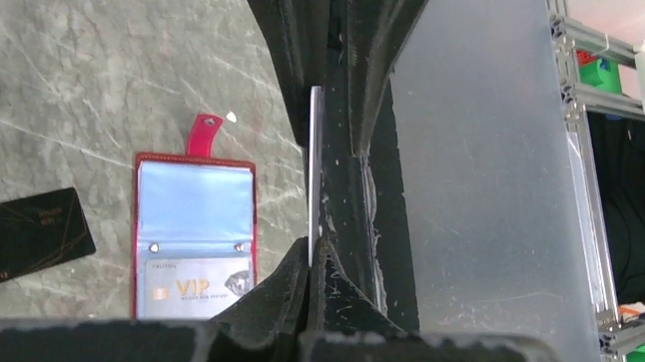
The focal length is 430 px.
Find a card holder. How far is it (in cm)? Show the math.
Pixel: (195, 190)
Endpoints: (133, 235), (254, 235)
Size in the image = 254 − 133 = 121 px
Real size ≈ 10.0 cm
Distance = focal length × real size ÷ size in the image = 430 × 10.0 ÷ 121 = 35.5 cm
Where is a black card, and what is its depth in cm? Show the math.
Pixel: (21, 235)
Endpoints: (2, 204), (24, 274)
Size in the image = √((24 − 2)² + (274 − 204)²) = 73 px
Real size ≈ 5.2 cm
Distance = focal length × real size ÷ size in the image = 430 × 5.2 ÷ 73 = 30.6 cm
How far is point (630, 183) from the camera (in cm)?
95.9
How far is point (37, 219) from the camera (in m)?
0.310
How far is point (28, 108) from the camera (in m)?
0.318
